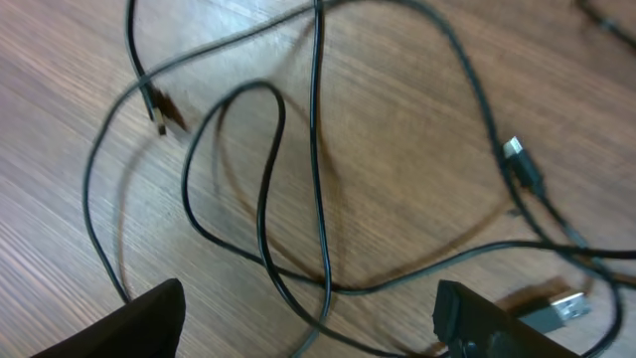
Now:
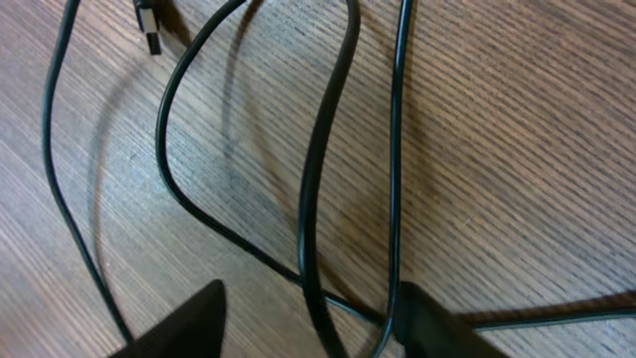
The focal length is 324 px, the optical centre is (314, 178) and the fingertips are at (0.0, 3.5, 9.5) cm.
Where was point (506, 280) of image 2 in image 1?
[392, 253]
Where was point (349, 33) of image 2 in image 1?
[282, 116]
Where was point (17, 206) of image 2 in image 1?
[52, 250]
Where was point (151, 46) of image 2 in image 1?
[160, 131]
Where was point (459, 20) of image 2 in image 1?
[344, 105]
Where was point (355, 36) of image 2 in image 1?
[285, 117]
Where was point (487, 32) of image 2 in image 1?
[359, 111]
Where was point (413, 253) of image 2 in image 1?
[338, 244]
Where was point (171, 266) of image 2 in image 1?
[180, 277]
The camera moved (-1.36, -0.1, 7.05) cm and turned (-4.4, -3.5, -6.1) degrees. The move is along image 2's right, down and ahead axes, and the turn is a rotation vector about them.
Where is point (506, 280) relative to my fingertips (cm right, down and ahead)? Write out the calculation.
Match in image 1: (392, 253)
Lens distortion: small
With the camera's turn undone = (392, 253) rotated by (4.4, 3.5, 6.1) degrees = (405, 237)
Parallax in x = 405 - 506 = -101 px
Pixels from centre = 405 - 314 = 91 px
Depth = (focal length · move right - pixels from centre · move ahead) / parallax = (324 · (-1.36) - 91 · 7.05) / (-101) = (-440.64 - 641.55) / (-101) = -1082.19 / (-101) = 10.7 cm
Right of the camera = (x - centre x) · depth / focal length = (506 - 314) · 10.7 / 324 = 6.3 cm
Down from the camera = (y - centre y) · depth / focal length = (280 - 178) · 10.7 / 324 = 3.4 cm
From the fingertips = (right, down, depth) - fingertips = (6.3, 3.4, 10.7) - (0.0, 3.5, 9.5) = (6.3, -0.1, 1.2) cm
Is that point where the fingertips would close? no
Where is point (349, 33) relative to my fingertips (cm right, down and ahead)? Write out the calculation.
Match in image 1: (282, 116)
Lens distortion: small
With the camera's turn undone = (282, 116) rotated by (4.4, 3.5, 6.1) degrees = (310, 88)
Parallax in y = 88 - 33 = 55 px
Pixels from centre = 88 - 178 = -90 px
Depth = (focal length · move down - pixels from centre · move ahead) / parallax = (324 · (-0.1) - (-90) · 7.05) / 55 = (-32.4 - (-634.5)) / 55 = 602.1 / 55 = 10.9 cm
Right of the camera = (x - centre x) · depth / focal length = (349 - 314) · 10.9 / 324 = 1.2 cm
Down from the camera = (y - centre y) · depth / focal length = (33 - 178) · 10.9 / 324 = -4.9 cm
From the fingertips = (right, down, depth) - fingertips = (1.2, -4.9, 10.9) - (0.0, 3.5, 9.5) = (1.2, -8.4, 1.4) cm
Is that point where the fingertips would close? no
